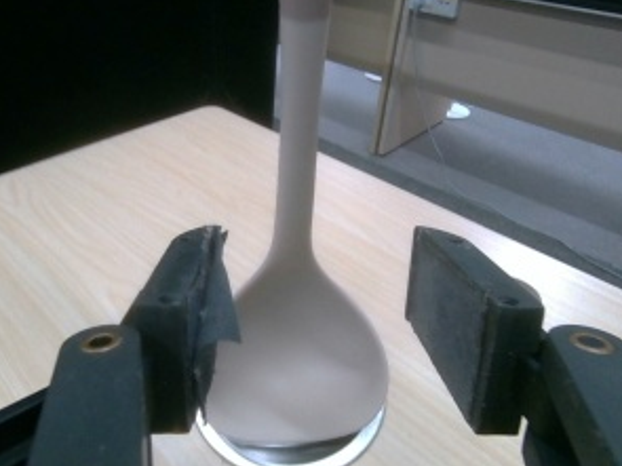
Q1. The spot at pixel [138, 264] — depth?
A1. It's roughly 446mm from the lens.

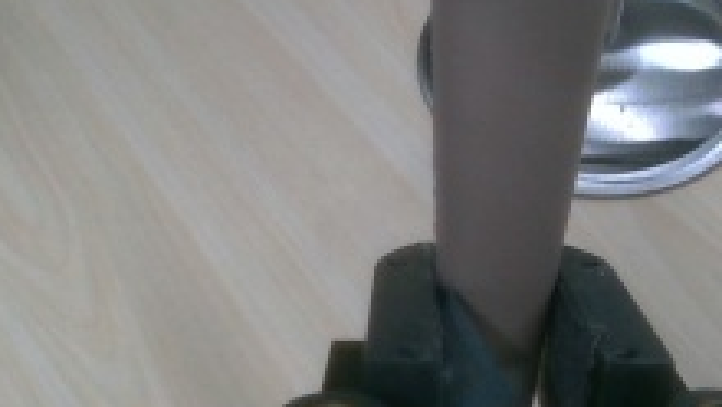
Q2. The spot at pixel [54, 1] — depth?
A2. It's roughly 367mm from the lens.

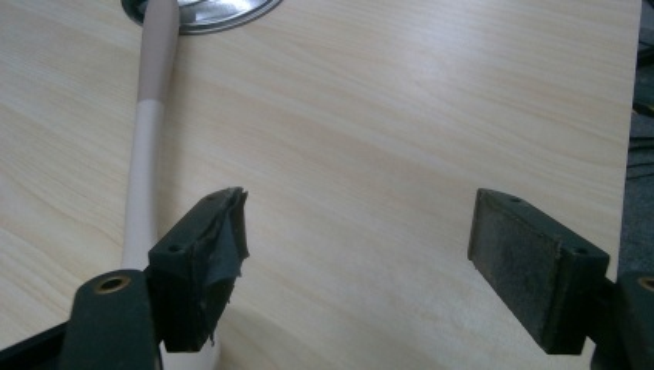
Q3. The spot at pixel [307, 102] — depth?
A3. It's roughly 217mm from the lens.

